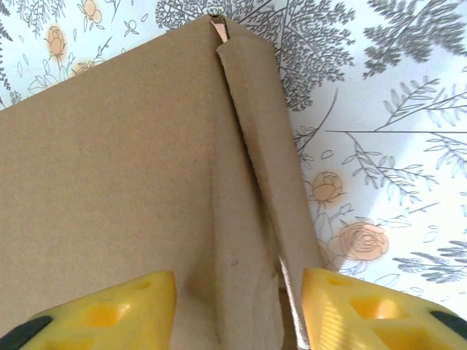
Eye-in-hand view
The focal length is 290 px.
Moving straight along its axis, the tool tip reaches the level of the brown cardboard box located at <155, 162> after 4 cm.
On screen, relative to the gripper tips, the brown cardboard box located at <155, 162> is higher.
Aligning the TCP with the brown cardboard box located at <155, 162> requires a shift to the left.
